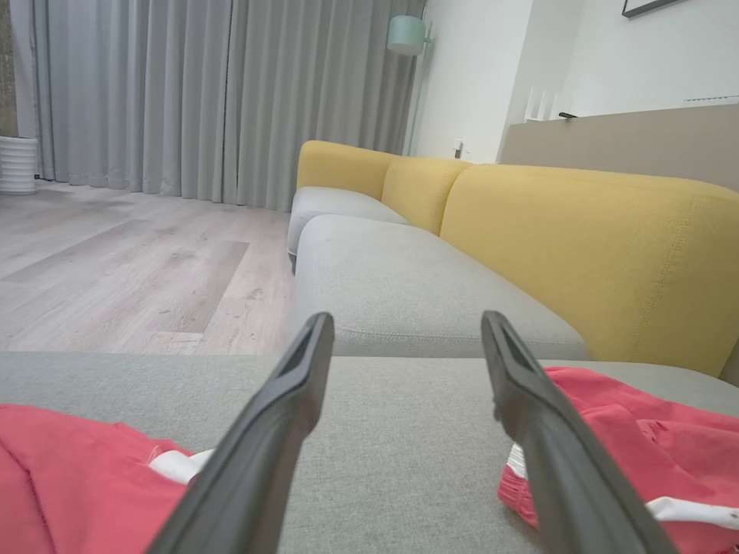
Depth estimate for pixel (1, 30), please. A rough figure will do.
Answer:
91 inches
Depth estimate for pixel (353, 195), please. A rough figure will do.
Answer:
96 inches
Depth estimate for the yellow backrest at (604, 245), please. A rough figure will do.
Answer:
30 inches
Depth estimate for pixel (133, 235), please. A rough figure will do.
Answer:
82 inches
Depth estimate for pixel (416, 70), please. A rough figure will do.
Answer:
133 inches
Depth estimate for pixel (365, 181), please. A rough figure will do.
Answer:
108 inches
